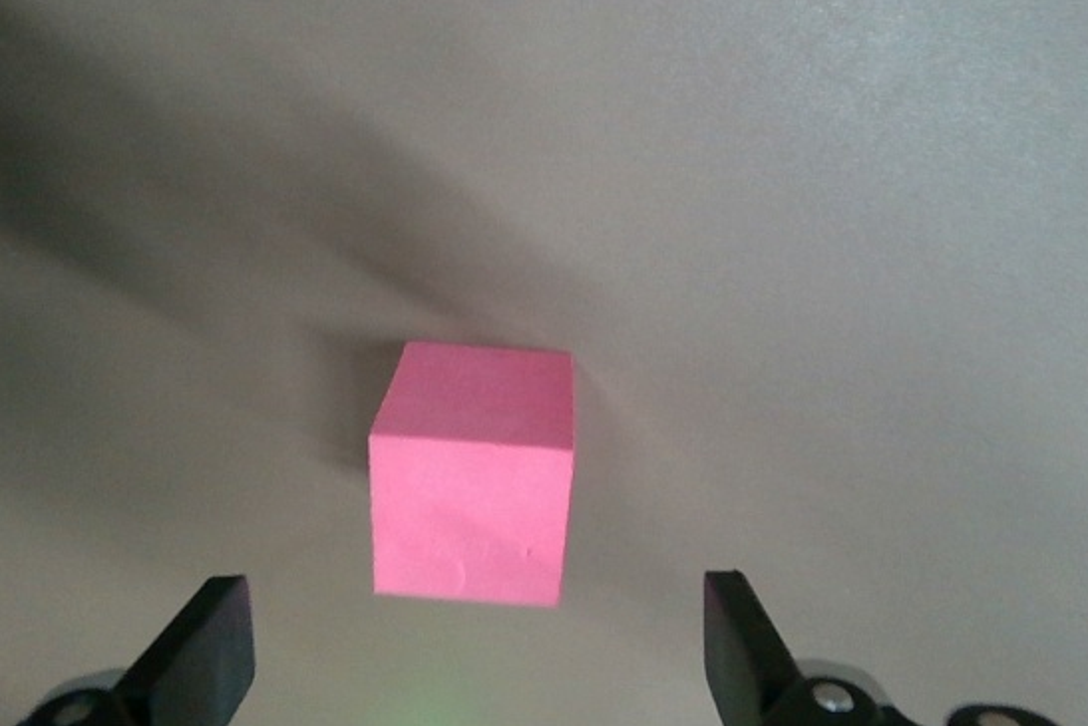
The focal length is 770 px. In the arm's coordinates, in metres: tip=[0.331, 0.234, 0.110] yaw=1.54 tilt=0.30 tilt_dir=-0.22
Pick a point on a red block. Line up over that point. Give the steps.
Red block: pixel (474, 496)
Going straight down, the gripper lands at: (503, 414)
Gap right in the picture ≈ -0.007 m
Gap up in the picture ≈ -0.020 m
Picture right, in the arm's axes = (cos(yaw), sin(yaw)) = (cos(1.54), sin(1.54)) = (0.031, 1.000)
Picture up, in the arm's axes = (-sin(yaw), cos(yaw)) = (-1.000, 0.031)
Move = gap right × picture right + gap up × picture up = -0.007 × (0.031, 1.000) + (-0.020) × (-1.000, 0.031) = (0.020, -0.008) m
Target = tip + move = (0.331, 0.234) + (0.020, -0.008) = (0.351, 0.226) m
Distance to move = √(0.020² + (-0.008)²) = 0.022 m
Lined up before the move (within 0.02 m)? 0.022 ≥ 0.02, so no
